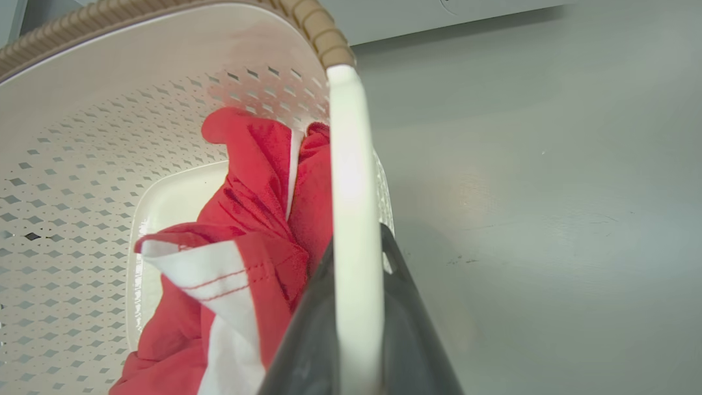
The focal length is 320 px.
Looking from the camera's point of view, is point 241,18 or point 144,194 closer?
point 241,18

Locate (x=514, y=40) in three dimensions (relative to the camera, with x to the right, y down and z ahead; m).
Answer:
(0.156, -0.150, 0.304)

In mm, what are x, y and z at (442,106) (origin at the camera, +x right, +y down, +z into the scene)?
(91, -90, 318)

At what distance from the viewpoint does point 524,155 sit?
0.907ft

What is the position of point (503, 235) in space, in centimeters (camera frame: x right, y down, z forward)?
(13.3, 3.3, 27.0)

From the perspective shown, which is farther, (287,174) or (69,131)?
(69,131)

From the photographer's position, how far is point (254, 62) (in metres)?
0.169

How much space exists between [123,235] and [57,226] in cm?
4.2

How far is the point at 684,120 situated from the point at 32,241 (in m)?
0.533

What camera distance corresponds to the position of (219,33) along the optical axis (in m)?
0.155

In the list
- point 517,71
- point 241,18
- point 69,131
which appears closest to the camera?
point 241,18

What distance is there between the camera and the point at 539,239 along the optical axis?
0.270 m

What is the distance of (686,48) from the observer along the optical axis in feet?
0.868

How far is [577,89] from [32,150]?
1.382ft

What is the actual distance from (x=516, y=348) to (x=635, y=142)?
21.2 cm

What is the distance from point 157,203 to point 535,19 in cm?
38.3

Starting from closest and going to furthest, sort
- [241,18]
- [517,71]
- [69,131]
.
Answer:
[241,18], [69,131], [517,71]

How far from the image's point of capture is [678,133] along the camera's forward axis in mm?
261

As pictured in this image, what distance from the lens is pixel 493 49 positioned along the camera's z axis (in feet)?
1.004

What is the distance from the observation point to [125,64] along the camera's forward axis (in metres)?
0.182

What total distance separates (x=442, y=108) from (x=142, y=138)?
0.254 metres

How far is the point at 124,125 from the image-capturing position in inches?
9.11

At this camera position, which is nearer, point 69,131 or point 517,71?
point 69,131
